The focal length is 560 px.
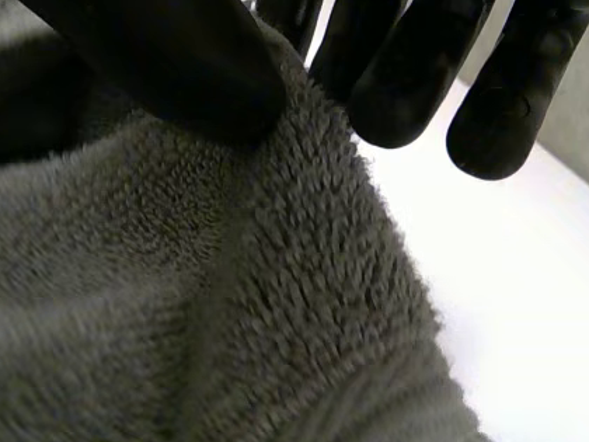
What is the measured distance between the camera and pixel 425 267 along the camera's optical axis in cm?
30.5

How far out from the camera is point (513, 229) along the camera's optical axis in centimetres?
38.8

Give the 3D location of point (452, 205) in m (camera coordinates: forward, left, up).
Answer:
(0.374, -0.108, 0.011)

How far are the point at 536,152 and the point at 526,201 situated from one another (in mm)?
128

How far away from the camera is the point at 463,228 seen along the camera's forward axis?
0.358 meters

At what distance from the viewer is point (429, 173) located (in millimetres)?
398

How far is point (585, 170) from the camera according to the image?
0.530 m

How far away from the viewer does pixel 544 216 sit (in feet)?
1.399

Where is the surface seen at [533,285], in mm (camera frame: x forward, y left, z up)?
(340, -148, -40)

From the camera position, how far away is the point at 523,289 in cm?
33.2

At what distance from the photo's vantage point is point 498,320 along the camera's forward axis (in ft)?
0.973

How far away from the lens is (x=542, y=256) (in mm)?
374

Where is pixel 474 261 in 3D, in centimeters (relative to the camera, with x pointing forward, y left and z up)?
(33.2, -10.9, -2.4)

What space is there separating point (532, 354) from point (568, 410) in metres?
0.031
